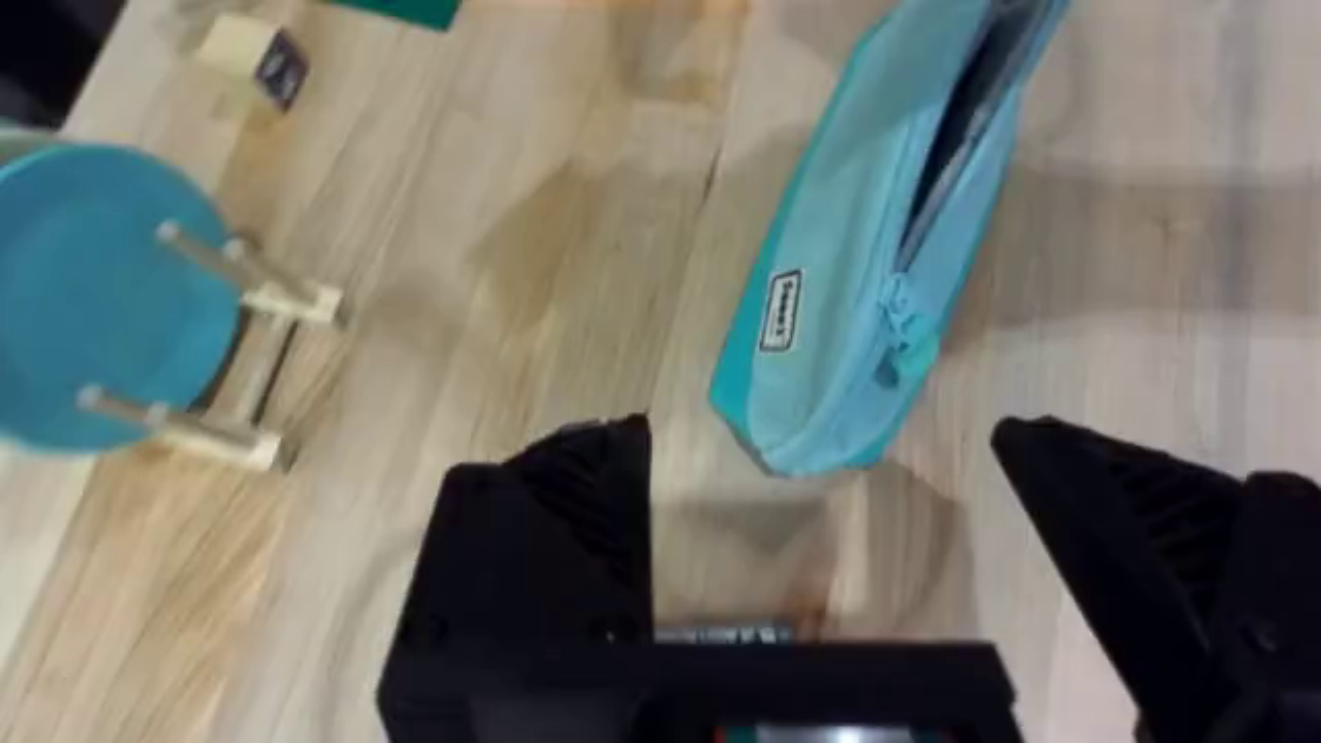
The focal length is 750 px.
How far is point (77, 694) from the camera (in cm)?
30.3
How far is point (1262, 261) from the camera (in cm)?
34.2
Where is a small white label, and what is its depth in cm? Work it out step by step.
Location: (787, 285)
Edge pixels: (775, 351), (786, 271)
Size in the image = √((786 - 775)² + (351 - 271)²) = 81 px
Actual size ≈ 3.2 cm
Depth = focal length · actual size / size in the image = 750 · 3.2 / 81 = 29.6 cm
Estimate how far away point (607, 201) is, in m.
0.354
